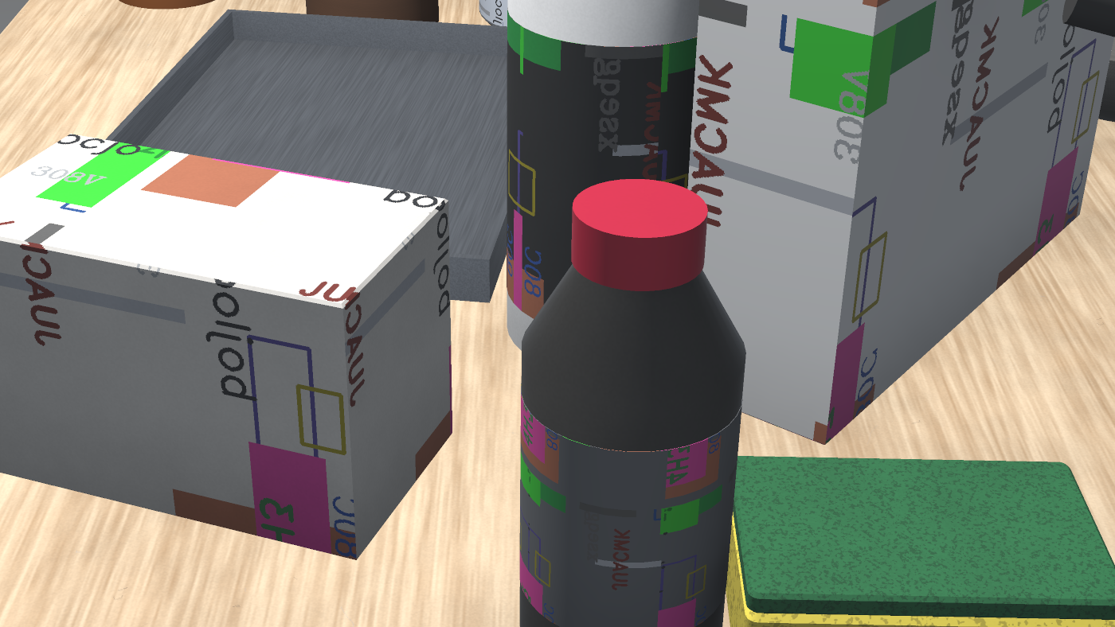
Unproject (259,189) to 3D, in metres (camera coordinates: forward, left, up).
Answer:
(0.457, 0.083, 0.035)

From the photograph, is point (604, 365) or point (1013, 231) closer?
point (604, 365)

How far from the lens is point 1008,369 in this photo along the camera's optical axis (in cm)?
53.2

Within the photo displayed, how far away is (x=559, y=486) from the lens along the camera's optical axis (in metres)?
0.375

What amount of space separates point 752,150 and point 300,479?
0.156 meters

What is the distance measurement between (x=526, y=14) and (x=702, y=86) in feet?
0.185

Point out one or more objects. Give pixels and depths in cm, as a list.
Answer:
- box [222, 339]: 41.8 cm

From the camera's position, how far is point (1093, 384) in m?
0.525

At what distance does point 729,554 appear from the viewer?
0.420m

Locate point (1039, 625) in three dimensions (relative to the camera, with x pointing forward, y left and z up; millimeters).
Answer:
(382, -113, -73)

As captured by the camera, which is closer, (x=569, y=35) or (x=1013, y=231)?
(x=569, y=35)

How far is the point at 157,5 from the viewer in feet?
2.697

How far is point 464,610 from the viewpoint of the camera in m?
0.422

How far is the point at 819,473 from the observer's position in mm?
421

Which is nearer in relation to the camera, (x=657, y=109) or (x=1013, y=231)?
(x=657, y=109)

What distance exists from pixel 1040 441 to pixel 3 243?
30.4 centimetres

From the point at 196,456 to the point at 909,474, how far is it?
0.189m

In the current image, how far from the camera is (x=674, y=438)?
1.191 ft
